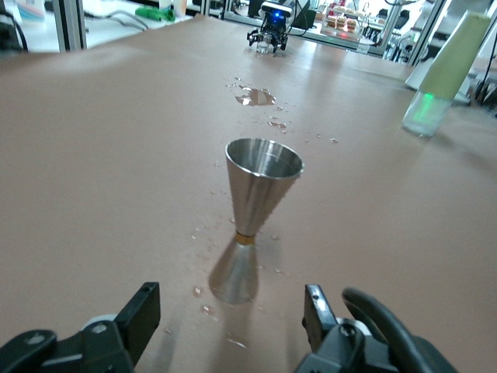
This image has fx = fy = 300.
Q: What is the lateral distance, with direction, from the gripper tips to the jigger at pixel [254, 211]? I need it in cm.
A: 1.2 cm to the right.
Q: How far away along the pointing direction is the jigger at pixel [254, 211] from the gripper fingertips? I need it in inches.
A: Roughly 0.9 in.
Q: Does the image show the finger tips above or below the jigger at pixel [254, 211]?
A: Below.
